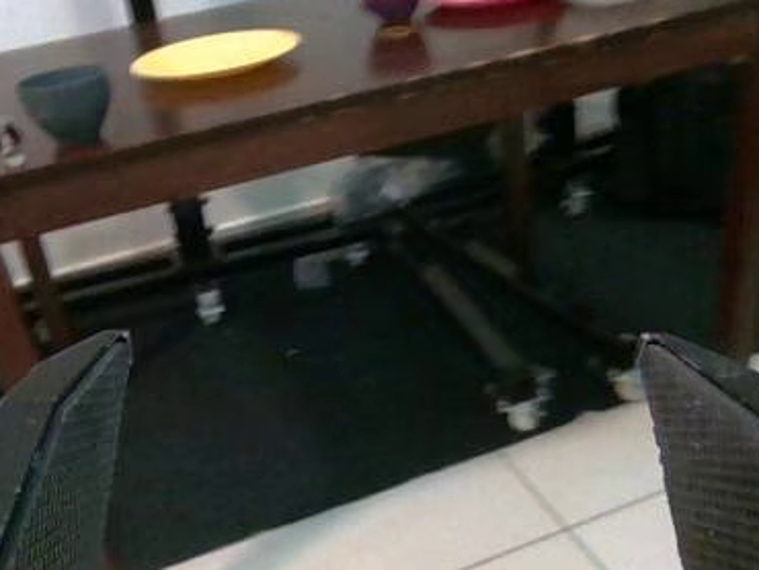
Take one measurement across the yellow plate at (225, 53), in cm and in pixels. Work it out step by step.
Actual size ~ 19.6 cm
Endpoints: (130, 69), (298, 41)
Size in pixels = sqrt((298 - 130)**2 + (69 - 41)**2) = 170 px
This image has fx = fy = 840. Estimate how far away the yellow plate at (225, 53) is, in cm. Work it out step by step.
Depth = focal length * actual size / size in pixels = 840 * 19.6 / 170 = 96.8 cm
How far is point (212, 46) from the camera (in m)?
1.028
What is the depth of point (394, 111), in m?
0.812
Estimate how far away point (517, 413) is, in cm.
120.0
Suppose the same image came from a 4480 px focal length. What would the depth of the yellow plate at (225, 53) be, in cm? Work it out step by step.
Depth = focal length * actual size / size in pixels = 4480 * 19.6 / 170 = 516.5 cm
